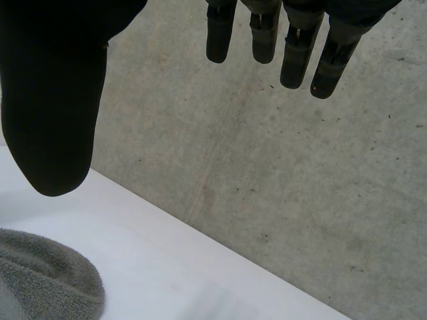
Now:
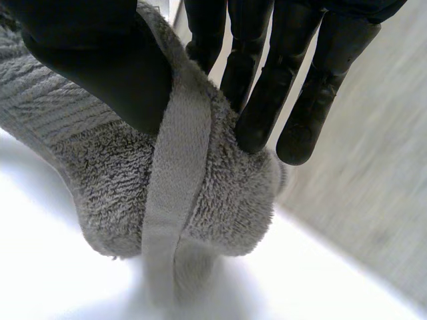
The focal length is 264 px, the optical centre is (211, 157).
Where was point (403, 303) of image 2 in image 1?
[280, 278]
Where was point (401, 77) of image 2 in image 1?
[270, 125]
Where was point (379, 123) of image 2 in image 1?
[259, 156]
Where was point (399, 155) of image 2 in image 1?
[272, 178]
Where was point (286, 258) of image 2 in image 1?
[204, 266]
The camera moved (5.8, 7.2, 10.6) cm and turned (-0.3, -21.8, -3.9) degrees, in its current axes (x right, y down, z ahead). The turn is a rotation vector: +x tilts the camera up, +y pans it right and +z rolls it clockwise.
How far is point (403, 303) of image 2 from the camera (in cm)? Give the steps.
Same point in image 1: (280, 278)
Lens distortion: small
With the camera's turn undone = (280, 278) rotated by (0.3, 21.8, 3.9) degrees = (394, 309)
Disparity in x = 394 − 403 = -9 px, too small to triangulate
Depth ≈ 43.5 cm
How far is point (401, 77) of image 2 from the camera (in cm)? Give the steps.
Same point in image 1: (270, 125)
Lens distortion: small
With the camera's turn undone = (270, 125) rotated by (0.3, 21.8, 3.9) degrees = (394, 126)
Disparity in y = 126 − 77 = 49 px
Pixels from centre = 126 − 157 = -31 px
Depth = (focal length × move down − pixels from centre × move ahead) / disparity = (264 × 7.2 − (-31) × 10.6) / 49 = (1900.8 − (-328.6)) / 49 = 2229.4 / 49 = 45.5 cm
